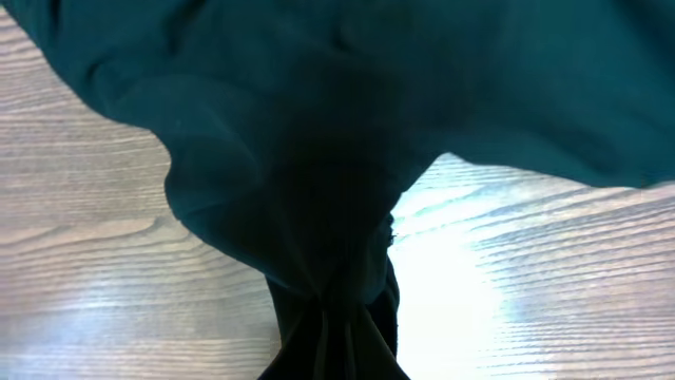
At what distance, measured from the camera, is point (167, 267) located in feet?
0.965

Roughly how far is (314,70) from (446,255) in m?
0.170

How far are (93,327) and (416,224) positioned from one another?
0.318 meters

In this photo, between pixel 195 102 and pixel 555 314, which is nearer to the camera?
pixel 195 102

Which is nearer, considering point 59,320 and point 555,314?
point 555,314

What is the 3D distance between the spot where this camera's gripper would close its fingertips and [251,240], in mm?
175

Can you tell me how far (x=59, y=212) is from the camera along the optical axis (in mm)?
287

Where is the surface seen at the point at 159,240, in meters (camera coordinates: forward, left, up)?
(0.286, 0.151, -0.041)

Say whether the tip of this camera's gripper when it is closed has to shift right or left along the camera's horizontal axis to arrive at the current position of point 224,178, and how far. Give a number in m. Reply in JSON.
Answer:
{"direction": "left", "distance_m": 0.085}

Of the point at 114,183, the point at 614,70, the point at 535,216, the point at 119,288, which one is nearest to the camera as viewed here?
the point at 614,70

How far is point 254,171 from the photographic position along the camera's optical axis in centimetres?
25.3

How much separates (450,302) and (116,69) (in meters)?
0.304

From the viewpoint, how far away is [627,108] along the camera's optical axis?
0.222 meters

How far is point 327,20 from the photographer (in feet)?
0.714

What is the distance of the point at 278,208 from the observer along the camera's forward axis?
0.251 m

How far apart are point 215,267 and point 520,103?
0.867 ft

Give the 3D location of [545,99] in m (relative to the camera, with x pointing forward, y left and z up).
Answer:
(0.225, -0.137, 0.060)

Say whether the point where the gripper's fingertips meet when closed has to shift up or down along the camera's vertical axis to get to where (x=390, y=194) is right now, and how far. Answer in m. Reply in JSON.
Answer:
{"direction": "up", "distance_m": 0.031}

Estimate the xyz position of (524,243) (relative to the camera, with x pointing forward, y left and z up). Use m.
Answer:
(0.258, -0.141, -0.039)

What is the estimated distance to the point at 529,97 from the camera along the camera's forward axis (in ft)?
0.739

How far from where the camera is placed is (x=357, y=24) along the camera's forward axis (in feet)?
0.713

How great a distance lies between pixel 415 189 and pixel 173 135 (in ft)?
0.596

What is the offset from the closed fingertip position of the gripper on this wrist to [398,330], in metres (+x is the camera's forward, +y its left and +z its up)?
(0.195, -0.051, -0.085)

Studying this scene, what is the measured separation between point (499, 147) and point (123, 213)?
0.297 metres

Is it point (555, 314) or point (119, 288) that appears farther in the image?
point (119, 288)

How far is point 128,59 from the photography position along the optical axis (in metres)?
0.232

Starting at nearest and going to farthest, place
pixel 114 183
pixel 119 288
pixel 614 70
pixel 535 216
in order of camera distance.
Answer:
pixel 614 70 → pixel 535 216 → pixel 114 183 → pixel 119 288
